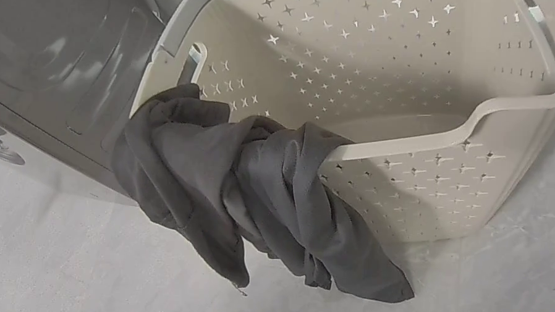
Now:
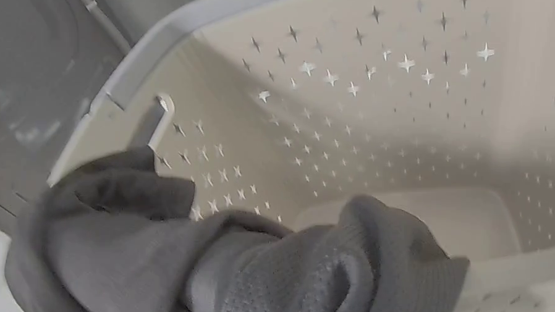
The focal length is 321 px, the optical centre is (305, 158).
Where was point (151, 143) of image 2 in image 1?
[193, 79]
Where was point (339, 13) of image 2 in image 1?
out of view
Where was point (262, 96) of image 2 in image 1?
[273, 40]
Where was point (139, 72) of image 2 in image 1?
[181, 27]
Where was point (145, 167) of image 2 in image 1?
[194, 96]
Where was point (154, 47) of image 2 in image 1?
[190, 8]
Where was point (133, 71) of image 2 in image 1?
[177, 26]
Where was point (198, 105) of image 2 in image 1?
[225, 49]
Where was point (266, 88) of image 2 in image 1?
[276, 34]
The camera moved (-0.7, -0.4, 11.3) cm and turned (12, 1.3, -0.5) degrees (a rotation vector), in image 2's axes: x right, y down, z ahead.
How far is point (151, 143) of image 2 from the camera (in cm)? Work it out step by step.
In image 1: (193, 79)
Lens distortion: too large to triangulate
Estimated depth ~ 26.3 cm
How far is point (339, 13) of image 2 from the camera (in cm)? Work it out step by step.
In image 1: out of view, so can't triangulate
Estimated depth ~ 27.4 cm
